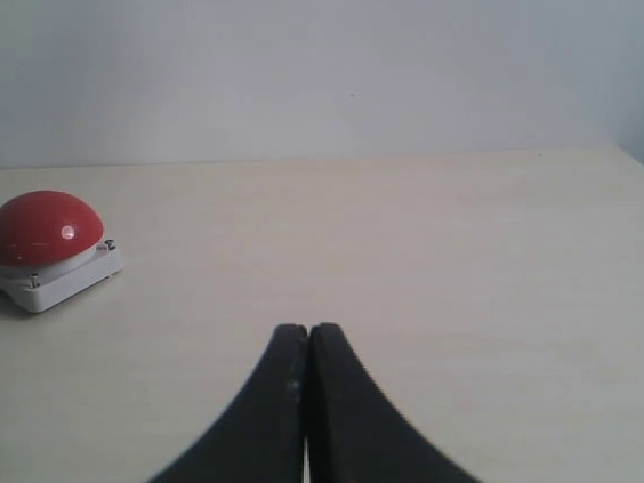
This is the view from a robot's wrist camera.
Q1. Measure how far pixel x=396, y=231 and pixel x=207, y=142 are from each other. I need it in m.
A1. 0.272 m

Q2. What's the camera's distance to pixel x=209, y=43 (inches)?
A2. 24.0 in

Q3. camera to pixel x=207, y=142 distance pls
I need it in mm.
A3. 677 mm

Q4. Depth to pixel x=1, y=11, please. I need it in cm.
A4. 57.5 cm

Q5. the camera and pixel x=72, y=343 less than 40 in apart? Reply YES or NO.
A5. YES

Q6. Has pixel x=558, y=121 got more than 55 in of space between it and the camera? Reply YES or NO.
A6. NO

